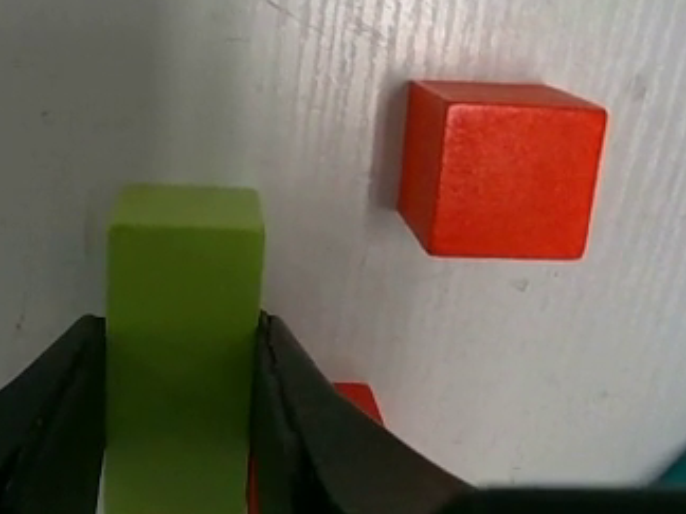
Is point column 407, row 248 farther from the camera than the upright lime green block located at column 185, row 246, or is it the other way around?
Point column 407, row 248.
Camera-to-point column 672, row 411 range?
Approximately 17.9 centimetres.
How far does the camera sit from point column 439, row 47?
Approximately 14.8 centimetres.
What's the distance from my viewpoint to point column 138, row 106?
Approximately 14.3 centimetres.
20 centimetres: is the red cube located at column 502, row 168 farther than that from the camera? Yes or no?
No.
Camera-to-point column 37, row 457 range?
Approximately 8.2 centimetres.
